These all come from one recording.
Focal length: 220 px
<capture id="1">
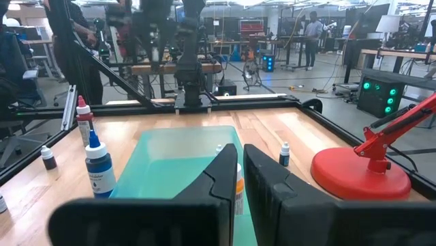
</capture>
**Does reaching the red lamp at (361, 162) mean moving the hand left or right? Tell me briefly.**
Right, as far as I can tell.

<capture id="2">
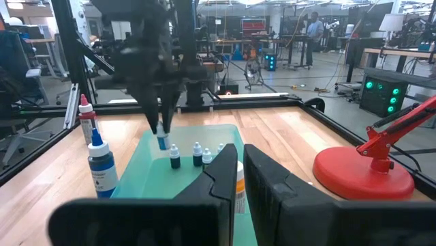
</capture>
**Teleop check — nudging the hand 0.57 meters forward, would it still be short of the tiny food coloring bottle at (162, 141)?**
no

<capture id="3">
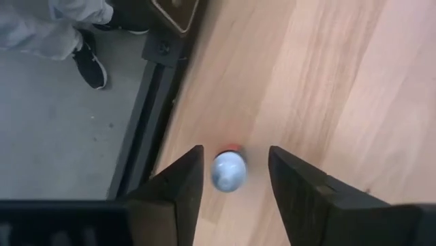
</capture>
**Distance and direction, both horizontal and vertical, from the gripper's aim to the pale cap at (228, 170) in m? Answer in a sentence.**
Move 0.006 meters left and 0.002 meters down.

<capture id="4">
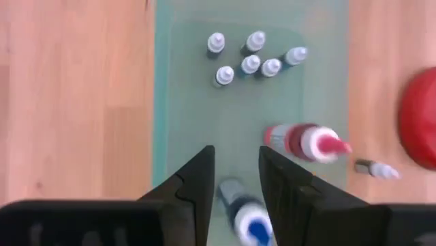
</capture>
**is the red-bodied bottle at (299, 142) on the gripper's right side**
yes

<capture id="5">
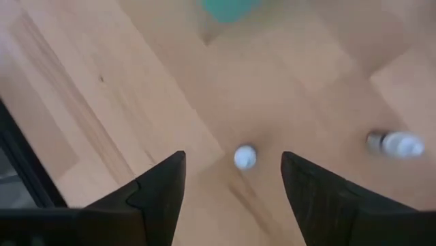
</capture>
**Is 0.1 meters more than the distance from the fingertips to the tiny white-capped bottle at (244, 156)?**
yes

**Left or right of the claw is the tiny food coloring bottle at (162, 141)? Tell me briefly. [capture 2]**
Left.

